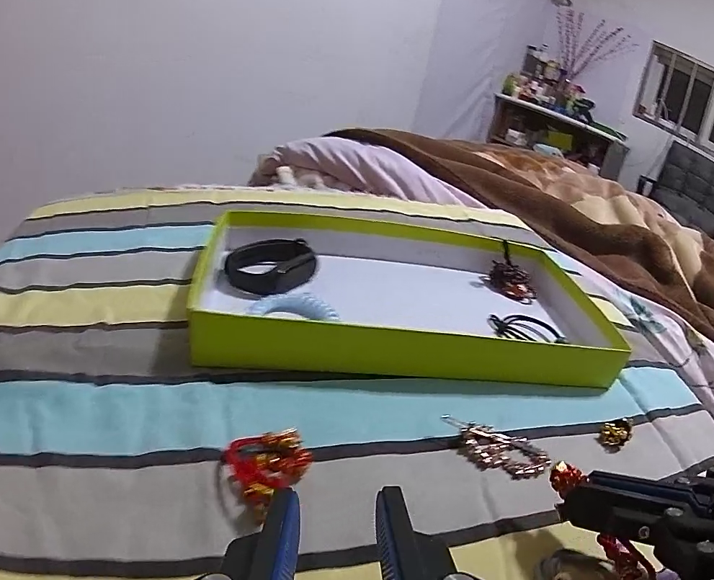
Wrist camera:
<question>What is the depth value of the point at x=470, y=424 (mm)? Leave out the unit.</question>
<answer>214</answer>
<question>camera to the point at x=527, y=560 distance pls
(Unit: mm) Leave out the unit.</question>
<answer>152</answer>
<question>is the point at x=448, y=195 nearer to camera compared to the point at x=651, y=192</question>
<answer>Yep</answer>
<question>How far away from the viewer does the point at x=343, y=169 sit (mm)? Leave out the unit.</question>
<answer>732</answer>
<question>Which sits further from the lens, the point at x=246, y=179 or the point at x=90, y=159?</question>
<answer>point at x=246, y=179</answer>
